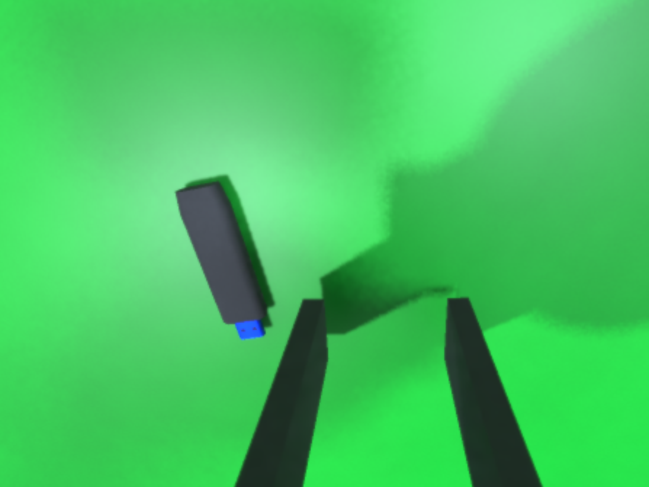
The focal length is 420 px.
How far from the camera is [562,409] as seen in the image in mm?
132

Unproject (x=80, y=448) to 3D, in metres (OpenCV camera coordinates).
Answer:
(-0.090, 0.077, 0.169)

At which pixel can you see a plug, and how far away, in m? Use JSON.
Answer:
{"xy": [222, 256], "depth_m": 0.120}

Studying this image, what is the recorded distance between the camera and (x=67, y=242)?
0.132m

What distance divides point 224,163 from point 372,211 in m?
0.041

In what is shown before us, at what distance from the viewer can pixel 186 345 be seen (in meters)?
0.142

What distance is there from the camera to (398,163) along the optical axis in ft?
0.356

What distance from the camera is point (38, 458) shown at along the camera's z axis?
0.174m

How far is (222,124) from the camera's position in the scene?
11.2 centimetres

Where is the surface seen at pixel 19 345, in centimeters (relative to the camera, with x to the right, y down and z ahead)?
(-9.9, 3.4, 15.1)

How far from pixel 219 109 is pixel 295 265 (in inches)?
1.81

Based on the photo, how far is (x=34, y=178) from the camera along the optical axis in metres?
0.126

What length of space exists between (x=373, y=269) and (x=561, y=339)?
0.062m

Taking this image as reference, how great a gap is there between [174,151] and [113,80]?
0.83 inches

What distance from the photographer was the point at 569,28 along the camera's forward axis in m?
0.090
